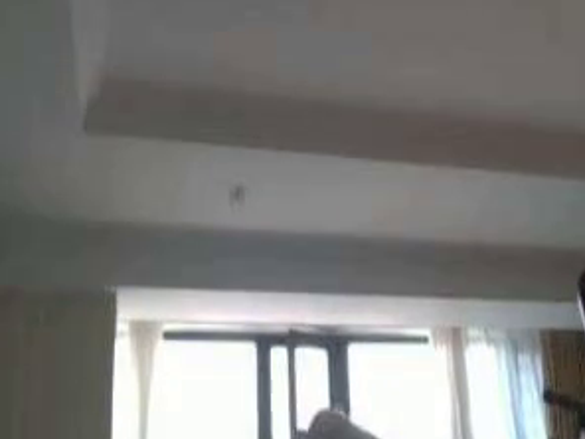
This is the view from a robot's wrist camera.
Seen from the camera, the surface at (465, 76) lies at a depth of 2.66 metres.
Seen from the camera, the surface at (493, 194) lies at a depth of 3.35 metres.
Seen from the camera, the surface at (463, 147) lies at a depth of 2.99 metres.
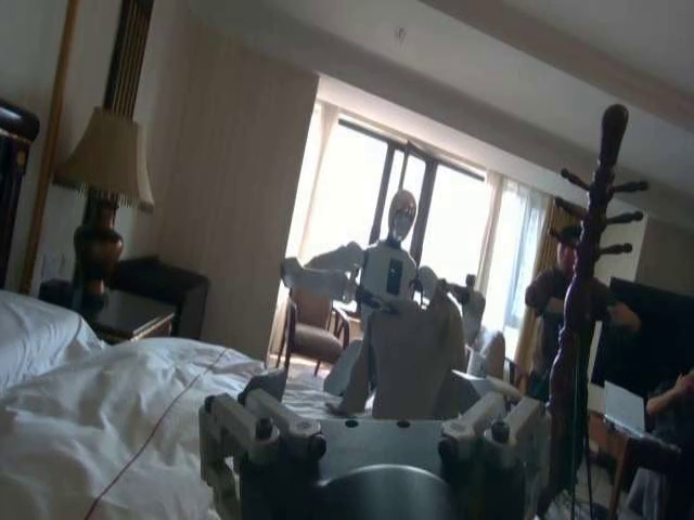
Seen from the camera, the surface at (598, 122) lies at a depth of 3.16 metres.
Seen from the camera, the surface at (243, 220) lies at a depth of 3.32 metres.
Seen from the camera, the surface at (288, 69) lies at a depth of 3.40 metres.
